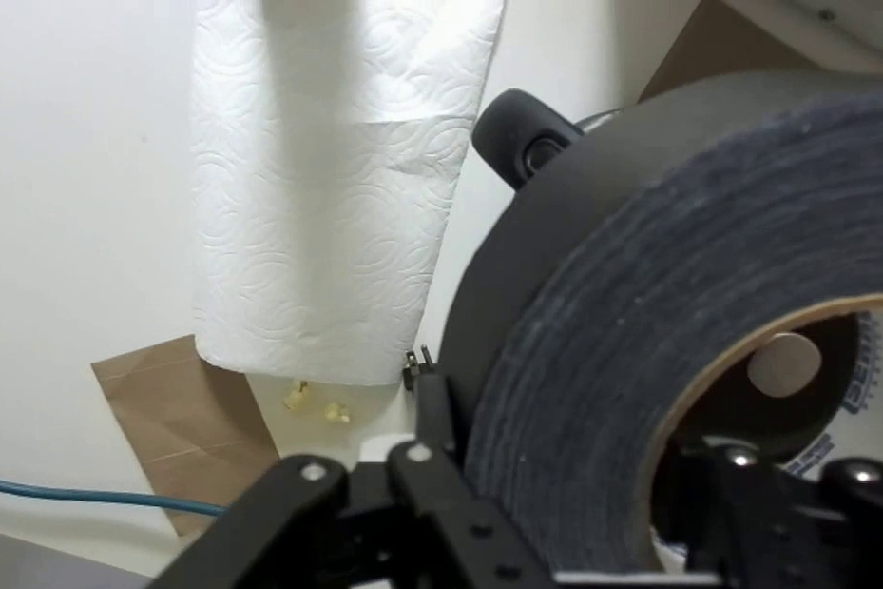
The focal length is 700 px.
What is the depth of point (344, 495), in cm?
11.8
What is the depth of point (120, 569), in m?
0.593
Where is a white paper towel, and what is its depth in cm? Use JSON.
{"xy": [335, 93], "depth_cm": 43.1}
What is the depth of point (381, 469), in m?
0.129
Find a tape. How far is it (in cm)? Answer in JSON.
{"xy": [821, 215], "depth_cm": 11.2}
